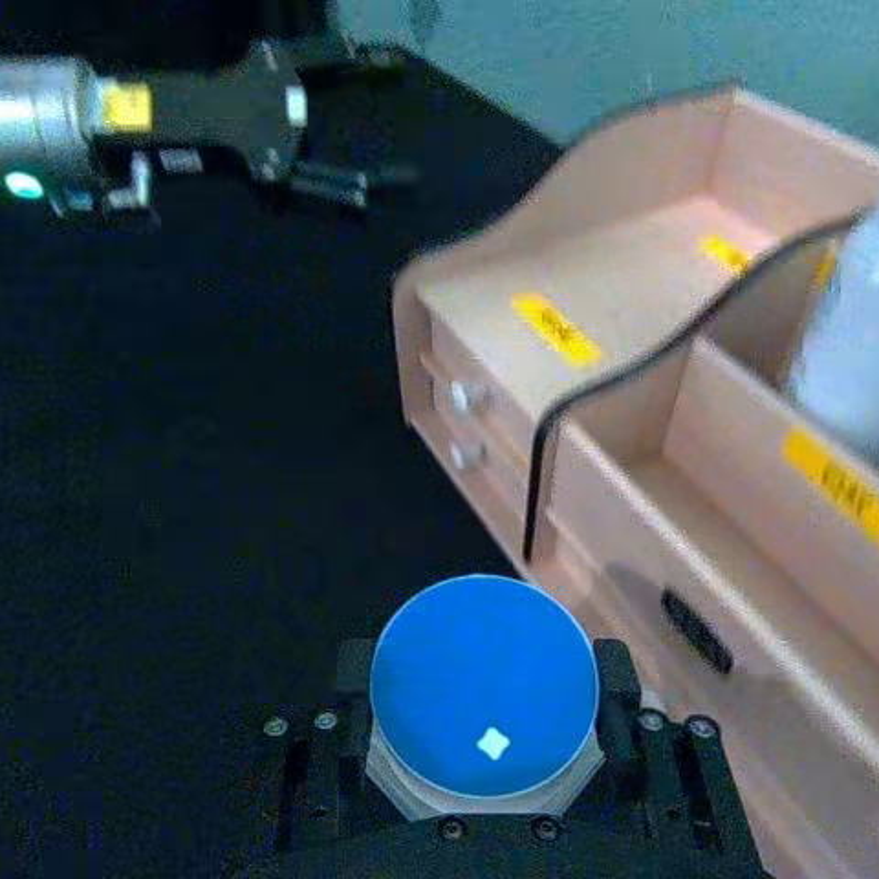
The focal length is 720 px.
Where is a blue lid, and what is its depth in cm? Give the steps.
Position in the image: (484, 667)
Opposite edges: (485, 575), (485, 795)
Apparent size = 795 - 575 = 220 px
Physical size ~ 4.5 cm
Depth = focal length * physical size / apparent size = 720 * 4.5 / 220 = 14.7 cm
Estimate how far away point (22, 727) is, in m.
0.27
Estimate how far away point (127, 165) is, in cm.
33.5
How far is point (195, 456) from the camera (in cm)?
36.3
